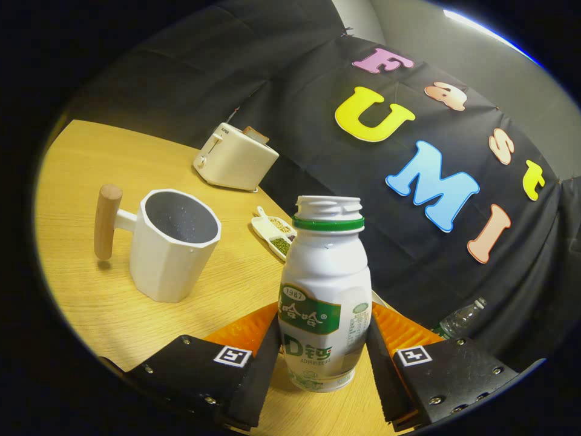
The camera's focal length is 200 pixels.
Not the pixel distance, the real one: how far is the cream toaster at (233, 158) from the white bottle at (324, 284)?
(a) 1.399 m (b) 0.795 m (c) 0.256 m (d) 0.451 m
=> d
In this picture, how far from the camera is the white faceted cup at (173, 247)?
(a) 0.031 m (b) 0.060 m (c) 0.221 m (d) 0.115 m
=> d
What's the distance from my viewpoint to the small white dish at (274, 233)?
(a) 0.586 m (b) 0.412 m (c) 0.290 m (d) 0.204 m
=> b
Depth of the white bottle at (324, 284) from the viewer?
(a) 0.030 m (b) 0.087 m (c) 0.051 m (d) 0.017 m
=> b
